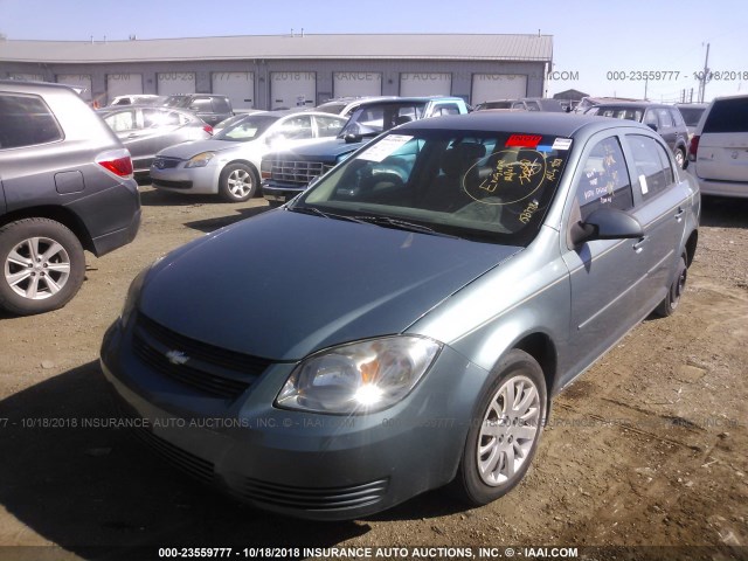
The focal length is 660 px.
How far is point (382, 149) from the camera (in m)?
4.301
